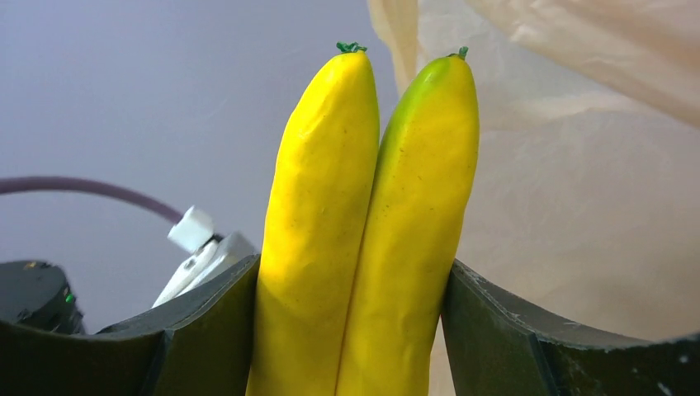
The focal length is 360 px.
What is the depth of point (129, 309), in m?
0.49
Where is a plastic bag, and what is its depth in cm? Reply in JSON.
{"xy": [582, 231], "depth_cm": 36.3}
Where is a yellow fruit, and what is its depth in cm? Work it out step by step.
Location: (428, 150)
Opposite edges: (368, 215), (460, 233)
Size in pixels = sqrt((460 - 368)^2 + (233 - 215)^2) = 94 px
Actual size ≈ 2.9 cm
Distance from the camera = focal length * actual size / size in pixels = 360 * 2.9 / 94 = 11.1 cm
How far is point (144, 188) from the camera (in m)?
0.42
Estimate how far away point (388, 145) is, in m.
0.11
